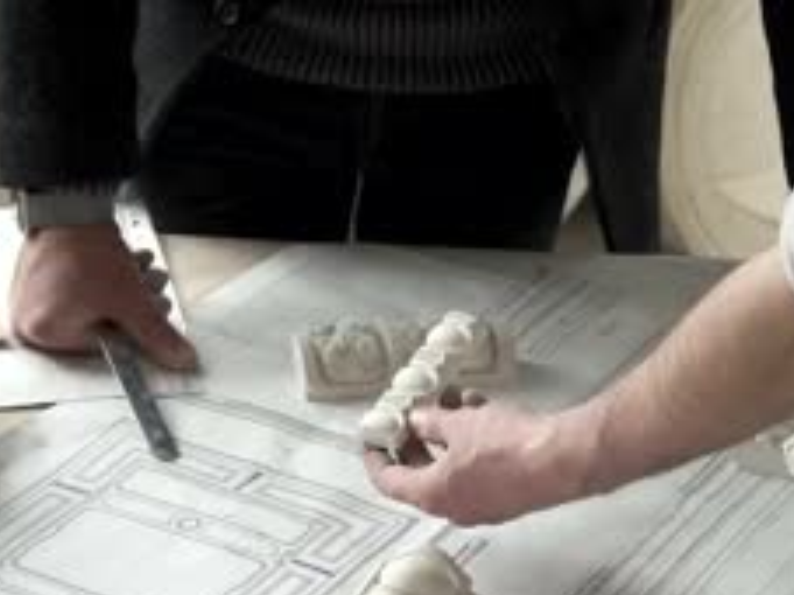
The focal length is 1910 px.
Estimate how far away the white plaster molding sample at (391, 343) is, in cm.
130.1
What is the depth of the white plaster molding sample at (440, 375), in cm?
128.7
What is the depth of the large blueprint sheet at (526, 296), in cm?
141.3
